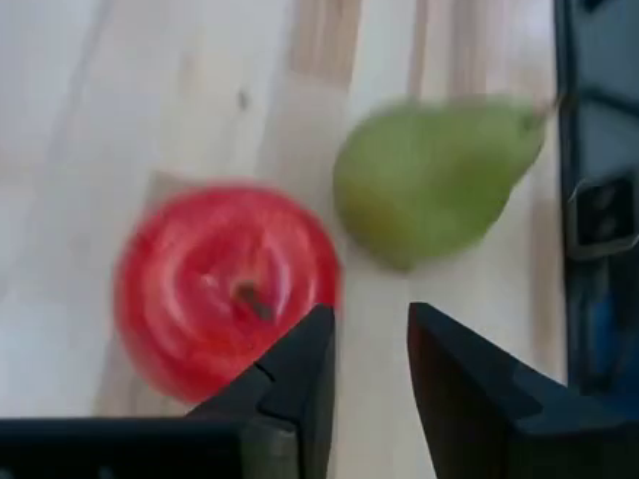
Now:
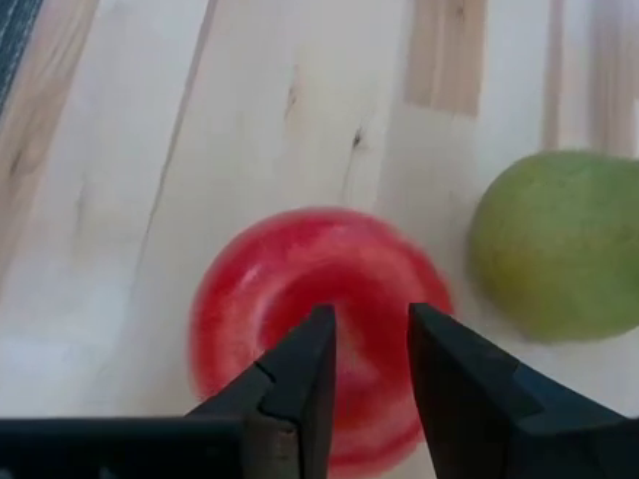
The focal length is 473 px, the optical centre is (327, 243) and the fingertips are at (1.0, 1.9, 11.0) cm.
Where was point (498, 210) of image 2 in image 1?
[353, 158]
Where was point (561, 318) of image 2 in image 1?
[407, 245]
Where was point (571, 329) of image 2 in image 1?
[416, 255]
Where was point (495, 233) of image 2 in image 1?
[352, 177]
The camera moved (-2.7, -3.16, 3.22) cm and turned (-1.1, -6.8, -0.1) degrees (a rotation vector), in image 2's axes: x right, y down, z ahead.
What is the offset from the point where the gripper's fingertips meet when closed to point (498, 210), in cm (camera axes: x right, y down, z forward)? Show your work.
In image 1: (353, 158)
Lens distortion: small
Without the rotation = (353, 158) rotated by (1.1, 6.8, 0.1) degrees = (410, 147)
Disparity in x = 410 - 498 = -88 px
Pixels from centre = 410 - 327 = 83 px
Depth = (focal length * move right - pixels from centre * move ahead) / disparity = (473 * (-2.7) - 83 * 3.22) / (-88) = (-1277.1 - 267.26) / (-88) = -1544.36 / (-88) = 17.5 cm
Right of the camera = (x - centre x) * depth / focal length = (498 - 327) * 17.5 / 473 = 6.3 cm
Down from the camera = (y - centre y) * depth / focal length = (210 - 243) * 17.5 / 473 = -1.2 cm
From the fingertips = (right, down, depth) - fingertips = (6.3, -1.2, 17.5) - (1.0, 1.9, 11.0) = (5.3, -3.1, 6.5) cm
Is that point where the fingertips would close? no
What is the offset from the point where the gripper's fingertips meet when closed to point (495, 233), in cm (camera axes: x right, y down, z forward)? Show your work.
In image 1: (352, 177)
Lens distortion: small
Without the rotation = (352, 177) rotated by (1.1, 6.8, 0.1) degrees = (409, 167)
Disparity in x = 409 - 495 = -86 px
Pixels from centre = 409 - 327 = 82 px
Depth = (focal length * move right - pixels from centre * move ahead) / disparity = (473 * (-2.7) - 82 * 3.22) / (-86) = (-1277.1 - 264.04) / (-86) = -1541.14 / (-86) = 17.9 cm
Right of the camera = (x - centre x) * depth / focal length = (495 - 327) * 17.9 / 473 = 6.4 cm
Down from the camera = (y - centre y) * depth / focal length = (233 - 243) * 17.9 / 473 = -0.4 cm
From the fingertips = (right, down, depth) - fingertips = (6.4, -0.4, 17.9) - (1.0, 1.9, 11.0) = (5.4, -2.3, 6.9) cm
Is that point where the fingertips would close? no
